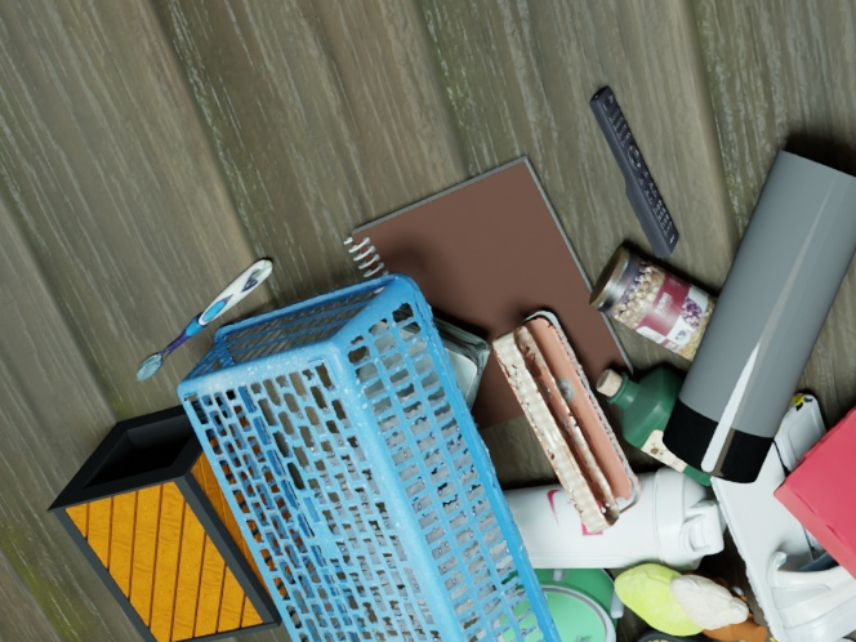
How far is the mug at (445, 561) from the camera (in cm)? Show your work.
Edges: (430, 509), (466, 627)
Actual size parallel to the image plane ≈ 11.7 cm
Size in the image = √((466 - 430)² + (627 - 509)²) = 123 px
Focal length ≈ 1180 px
Distance = focal length · actual size / size in the image = 1180 · 11.7 / 123 = 112.2 cm
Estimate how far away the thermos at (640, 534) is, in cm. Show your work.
Edges: (513, 520), (722, 515)
Actual size parallel to the image plane ≈ 18.8 cm
Size in the image = √((722 - 513)² + (520 - 515)²) = 209 px
Distance = focal length · actual size / size in the image = 1180 · 18.8 / 209 = 106.1 cm
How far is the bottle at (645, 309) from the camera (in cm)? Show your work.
Edges: (603, 271), (705, 330)
Actual size parallel to the image plane ≈ 9.6 cm
Size in the image = √((705 - 603)² + (330 - 271)²) = 118 px
Distance = focal length · actual size / size in the image = 1180 · 9.6 / 118 = 96.0 cm
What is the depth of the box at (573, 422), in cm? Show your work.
Edges: (520, 324), (617, 520)
Actual size parallel to the image plane ≈ 18.1 cm
Size in the image = √((617 - 520)² + (520 - 324)²) = 219 px
Distance = focal length · actual size / size in the image = 1180 · 18.1 / 219 = 97.5 cm
